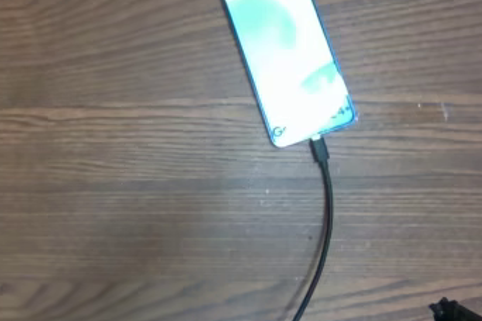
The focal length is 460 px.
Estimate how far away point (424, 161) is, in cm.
39.8
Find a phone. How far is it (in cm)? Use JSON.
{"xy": [306, 109], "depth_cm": 39.9}
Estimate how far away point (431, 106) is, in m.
0.400
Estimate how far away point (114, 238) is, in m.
0.414
